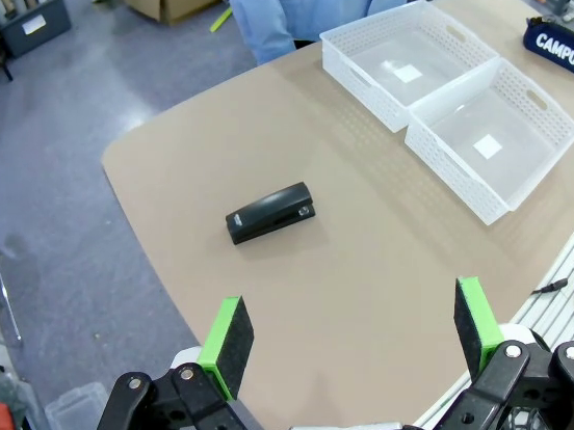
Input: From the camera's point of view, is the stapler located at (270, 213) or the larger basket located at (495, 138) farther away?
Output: the larger basket
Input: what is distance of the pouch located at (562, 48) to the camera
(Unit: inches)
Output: approx. 30.6 in
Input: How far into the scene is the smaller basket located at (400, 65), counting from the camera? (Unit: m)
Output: approx. 0.707 m
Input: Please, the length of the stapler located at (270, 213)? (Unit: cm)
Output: approx. 11.4 cm
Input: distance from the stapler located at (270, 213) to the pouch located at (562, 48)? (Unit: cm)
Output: approx. 83.2 cm
